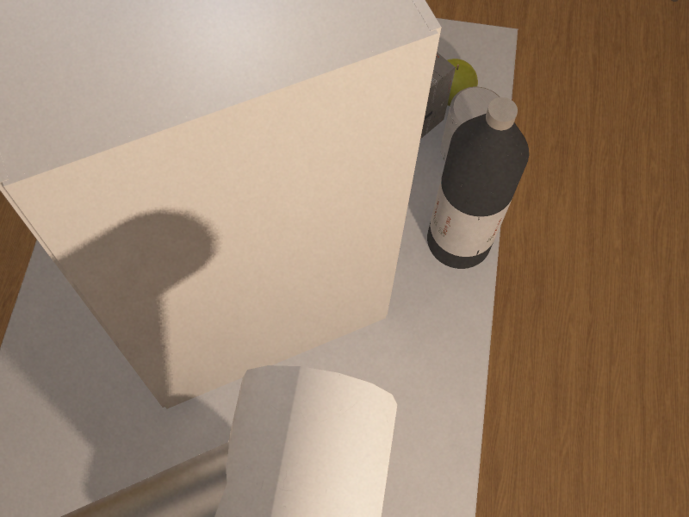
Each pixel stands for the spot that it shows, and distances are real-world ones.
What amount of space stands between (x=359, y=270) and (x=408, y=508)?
0.999 feet

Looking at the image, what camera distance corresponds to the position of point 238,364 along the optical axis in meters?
1.002

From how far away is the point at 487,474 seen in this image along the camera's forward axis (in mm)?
1902

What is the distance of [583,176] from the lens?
2.223 m

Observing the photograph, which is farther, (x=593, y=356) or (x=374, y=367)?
(x=593, y=356)

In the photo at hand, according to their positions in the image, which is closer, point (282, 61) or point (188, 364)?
point (282, 61)

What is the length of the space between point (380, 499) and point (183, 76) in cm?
30.0

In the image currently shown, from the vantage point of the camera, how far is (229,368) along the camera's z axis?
1.002m

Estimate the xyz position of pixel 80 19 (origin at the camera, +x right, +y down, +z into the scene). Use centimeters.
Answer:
(-18.0, -16.3, 56.9)

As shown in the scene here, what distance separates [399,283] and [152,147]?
60.8cm

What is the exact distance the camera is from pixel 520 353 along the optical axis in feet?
6.627

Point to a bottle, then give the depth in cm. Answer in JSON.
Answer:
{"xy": [477, 185], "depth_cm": 91.6}

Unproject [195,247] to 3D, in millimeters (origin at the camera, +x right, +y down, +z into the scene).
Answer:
(-123, -9, 695)

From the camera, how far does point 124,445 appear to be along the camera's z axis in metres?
1.018

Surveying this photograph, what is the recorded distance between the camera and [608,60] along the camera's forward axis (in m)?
2.377

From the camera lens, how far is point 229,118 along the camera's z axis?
554mm

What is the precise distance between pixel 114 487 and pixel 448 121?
626 mm

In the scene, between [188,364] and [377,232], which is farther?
[188,364]
